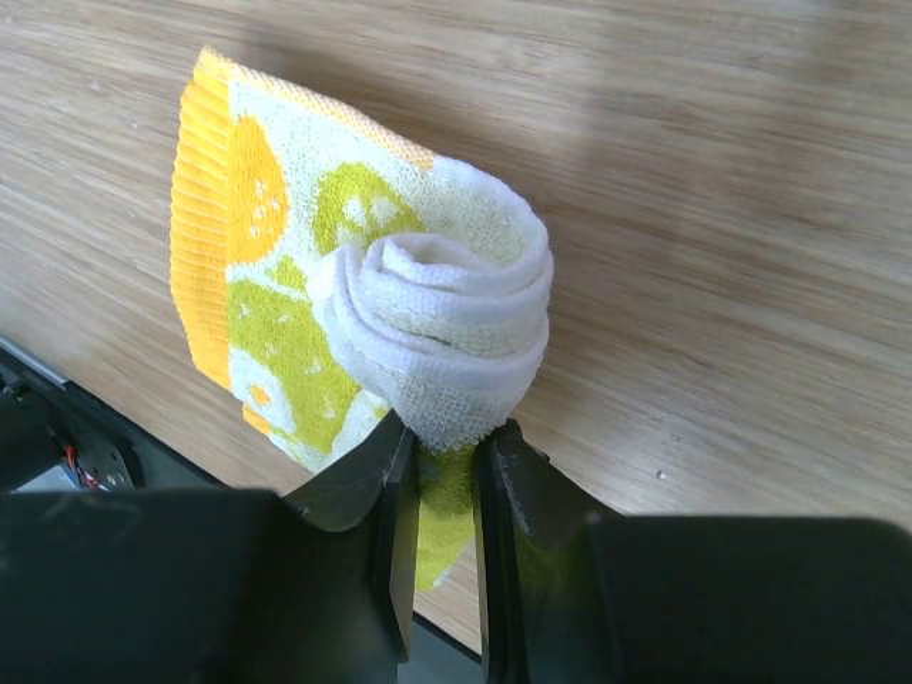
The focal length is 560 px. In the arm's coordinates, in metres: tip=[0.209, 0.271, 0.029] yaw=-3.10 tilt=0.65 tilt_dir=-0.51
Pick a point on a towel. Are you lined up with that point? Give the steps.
Towel: at (359, 277)
Where the gripper would land if lowered straight down: (483, 375)
Offset right in the image ~ -0.007 m
Offset up in the image ~ 0.044 m
Image right, in the arm's axes = (cos(yaw), sin(yaw)) = (cos(-3.10), sin(-3.10)) = (-0.999, -0.042)
Image up, in the arm's axes = (-sin(yaw), cos(yaw)) = (0.042, -0.999)
Move = offset right * image right + offset up * image up = -0.007 * (-0.999, -0.042) + 0.044 * (0.042, -0.999) = (0.009, -0.044) m
Target = tip + move = (0.209, 0.271) + (0.009, -0.044) = (0.218, 0.227) m
Length of the move = sqrt(0.009**2 + (-0.044)**2) = 0.045 m
Lined up (within 0.02 m)? 0.045 >= 0.02, so no
